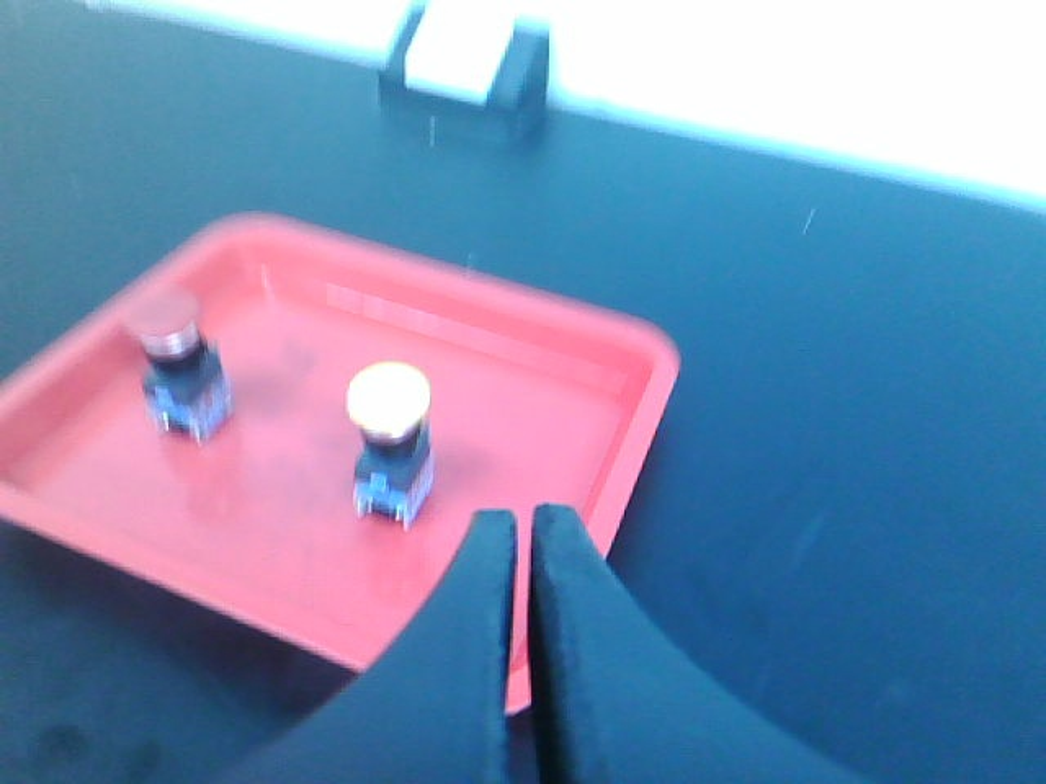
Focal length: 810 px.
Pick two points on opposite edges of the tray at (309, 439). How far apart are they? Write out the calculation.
True size ≈ 32.7 cm
Endpoints: (35, 360), (615, 528)
Size in the image = √((615 - 35)² + (528 - 360)²) = 604 px
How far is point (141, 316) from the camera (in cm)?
41.2
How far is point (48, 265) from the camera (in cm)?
57.1
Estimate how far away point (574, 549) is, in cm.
10.1
